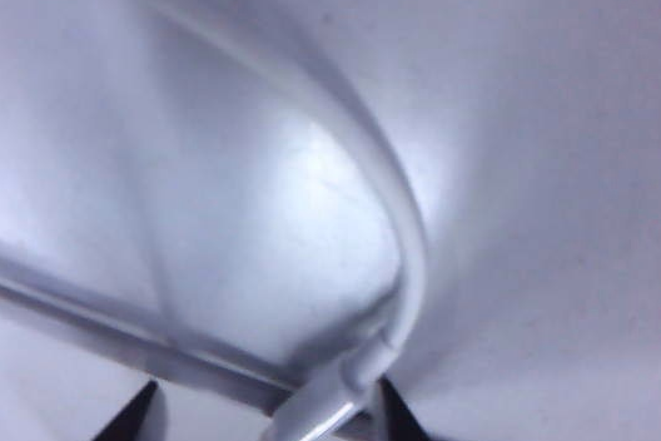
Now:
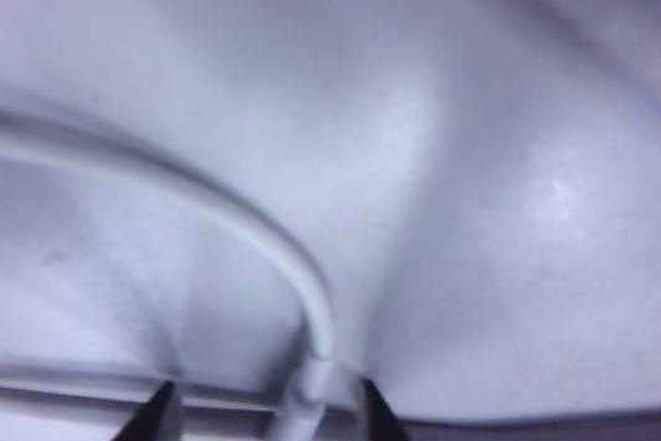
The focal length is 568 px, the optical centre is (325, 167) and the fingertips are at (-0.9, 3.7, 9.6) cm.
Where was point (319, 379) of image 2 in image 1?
[378, 367]
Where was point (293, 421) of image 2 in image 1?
[337, 401]
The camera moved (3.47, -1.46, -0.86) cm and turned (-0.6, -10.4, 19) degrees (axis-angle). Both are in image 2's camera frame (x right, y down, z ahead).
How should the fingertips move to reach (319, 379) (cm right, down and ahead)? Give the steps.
Match in image 1: (378, 367)
Lens distortion: small
Without the rotation = (378, 367) rotated by (0.6, 10.4, -19) degrees = (548, 323)
Parallax in x = 548 − 319 = 229 px
Pixels from centre = 548 − 325 = 223 px
Depth = (focal length × move right − pixels from centre × move ahead) / parallax = (568 × 3.47 − 223 × (-0.86)) / 229 = (1970.96 − (-191.78)) / 229 = 2162.74 / 229 = 9.4 cm
Right of the camera = (x − centre x) × depth / focal length = (319 − 325) × 9.4 / 568 = -0.1 cm
Down from the camera = (y − centre y) × depth / focal length = (379 − 167) × 9.4 / 568 = 3.5 cm
From the fingertips = (right, down, depth) − fingertips = (-0.1, 3.5, 9.4) − (-0.9, 3.7, 9.6) = (0.8, -0.2, -0.2) cm
Would the fingertips close on that exact spot? yes
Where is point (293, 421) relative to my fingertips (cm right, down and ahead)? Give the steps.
Match in image 1: (337, 401)
Lens distortion: small
Without the rotation = (337, 401) rotated by (0.6, 10.4, -19) degrees = (517, 367)
Parallax in x = 517 − 293 = 224 px
Pixels from centre = 517 − 325 = 192 px
Depth = (focal length × move right − pixels from centre × move ahead) / parallax = (568 × 3.47 − 192 × (-0.86)) / 224 = (1970.96 − (-165.12)) / 224 = 2136.08 / 224 = 9.5 cm
Right of the camera = (x − centre x) × depth / focal length = (293 − 325) × 9.5 / 568 = -0.5 cm
Down from the camera = (y − centre y) × depth / focal length = (421 − 167) × 9.5 / 568 = 4.2 cm
From the fingertips = (right, down, depth) − fingertips = (-0.5, 4.2, 9.5) − (-0.9, 3.7, 9.6) = (0.4, 0.5, -0.1) cm
Would the fingertips close on that exact spot? yes
